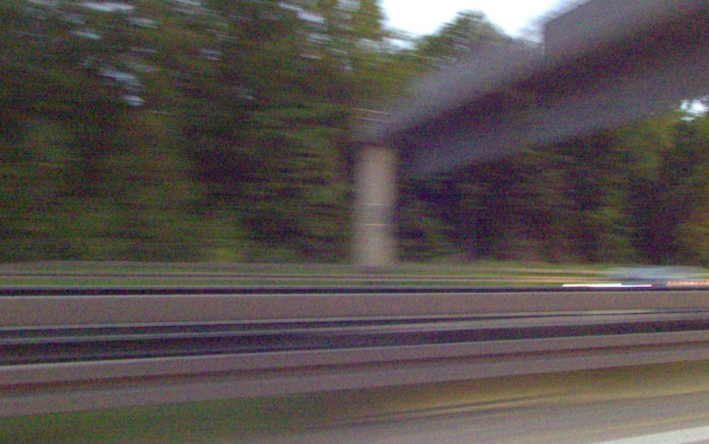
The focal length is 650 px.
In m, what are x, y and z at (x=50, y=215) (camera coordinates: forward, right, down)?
(34.90, -15.40, -0.27)

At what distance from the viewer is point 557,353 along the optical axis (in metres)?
6.02

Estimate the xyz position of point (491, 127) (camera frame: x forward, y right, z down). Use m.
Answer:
(24.62, 5.27, -3.44)

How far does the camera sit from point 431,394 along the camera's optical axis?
237 inches

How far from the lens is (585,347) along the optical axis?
608 cm

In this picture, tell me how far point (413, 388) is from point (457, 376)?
0.58 meters

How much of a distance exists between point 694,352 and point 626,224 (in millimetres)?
59888

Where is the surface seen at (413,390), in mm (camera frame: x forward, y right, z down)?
(5897, 548, 1490)

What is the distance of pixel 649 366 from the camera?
23.1ft

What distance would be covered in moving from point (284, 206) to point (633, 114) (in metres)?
25.8

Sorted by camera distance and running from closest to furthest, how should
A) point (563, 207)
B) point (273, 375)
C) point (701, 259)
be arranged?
point (273, 375) → point (563, 207) → point (701, 259)

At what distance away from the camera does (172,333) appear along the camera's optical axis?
654 centimetres

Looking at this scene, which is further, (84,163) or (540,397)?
(84,163)

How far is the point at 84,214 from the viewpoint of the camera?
37524mm

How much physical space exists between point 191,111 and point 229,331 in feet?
108

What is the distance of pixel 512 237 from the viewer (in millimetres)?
56697

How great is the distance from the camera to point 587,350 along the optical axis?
6214 millimetres

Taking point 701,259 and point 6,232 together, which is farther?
point 701,259

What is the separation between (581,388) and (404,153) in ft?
154

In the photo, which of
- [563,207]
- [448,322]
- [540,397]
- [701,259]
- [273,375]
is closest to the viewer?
[273,375]

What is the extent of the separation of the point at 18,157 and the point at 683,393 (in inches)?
1492

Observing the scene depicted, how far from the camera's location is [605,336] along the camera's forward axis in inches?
244

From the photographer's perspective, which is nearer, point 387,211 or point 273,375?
point 273,375
